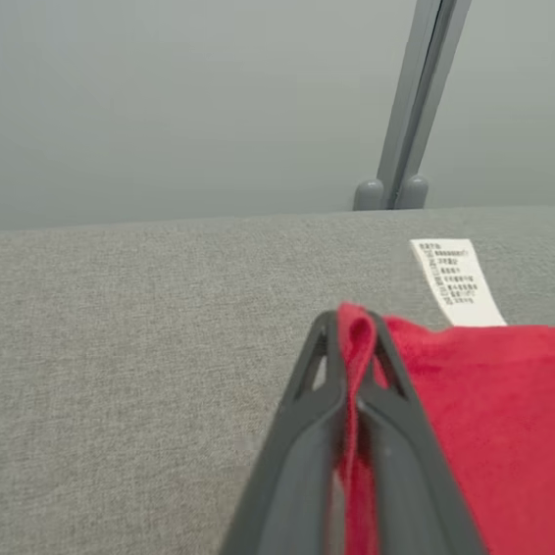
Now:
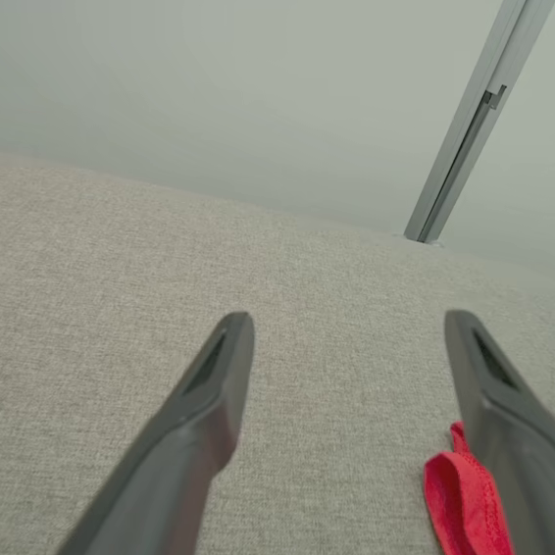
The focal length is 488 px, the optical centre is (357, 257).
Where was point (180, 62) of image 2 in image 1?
[22, 15]
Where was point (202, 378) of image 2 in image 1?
on the gripper
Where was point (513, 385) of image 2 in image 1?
on the gripper
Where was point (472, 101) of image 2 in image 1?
out of view
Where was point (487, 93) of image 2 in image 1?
out of view
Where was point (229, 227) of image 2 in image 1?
[141, 291]
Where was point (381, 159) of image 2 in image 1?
[333, 88]
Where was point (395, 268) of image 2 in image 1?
[405, 287]
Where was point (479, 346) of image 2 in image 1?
on the gripper
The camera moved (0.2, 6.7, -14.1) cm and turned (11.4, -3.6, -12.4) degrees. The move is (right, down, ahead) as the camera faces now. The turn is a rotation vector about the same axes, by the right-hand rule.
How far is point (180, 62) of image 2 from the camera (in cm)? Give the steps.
In image 1: (22, 15)
Lens distortion: too large to triangulate
Estimated depth ≈ 60.0 cm
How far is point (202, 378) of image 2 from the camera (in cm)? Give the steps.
In image 1: it moves with the camera, so can't triangulate
Estimated depth ≈ 8.7 cm
